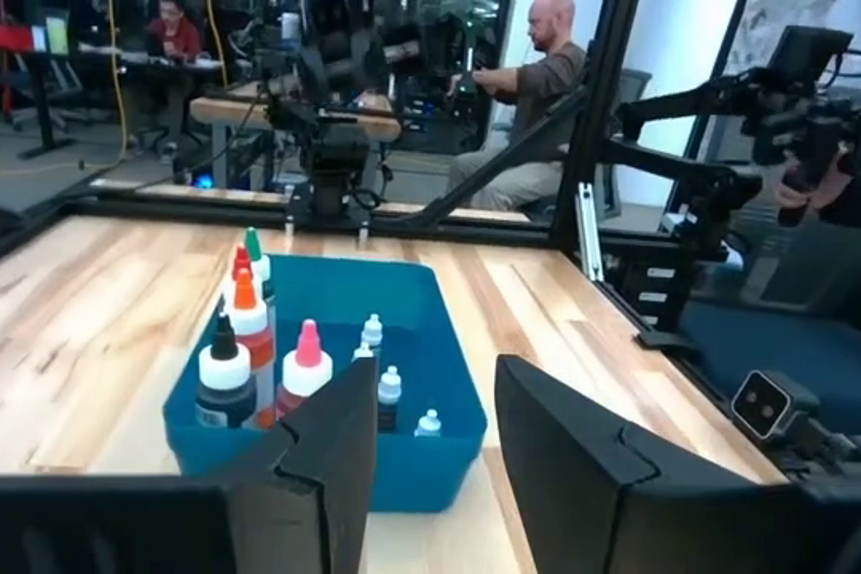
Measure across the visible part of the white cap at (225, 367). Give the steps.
Physical span ≈ 2.6 cm
Edge pixels: (200, 369), (249, 366)
Span in pixels = √((249 - 200)² + (369 - 366)²) = 49 px
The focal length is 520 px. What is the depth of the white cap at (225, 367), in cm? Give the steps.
Depth = focal length · physical span / span in pixels = 520 · 2.6 / 49 = 27.6 cm
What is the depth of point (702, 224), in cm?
83.1
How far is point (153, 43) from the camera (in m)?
3.604
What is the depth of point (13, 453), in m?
0.332
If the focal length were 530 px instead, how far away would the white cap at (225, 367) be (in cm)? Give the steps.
Depth = focal length · physical span / span in pixels = 530 · 2.6 / 49 = 28.1 cm
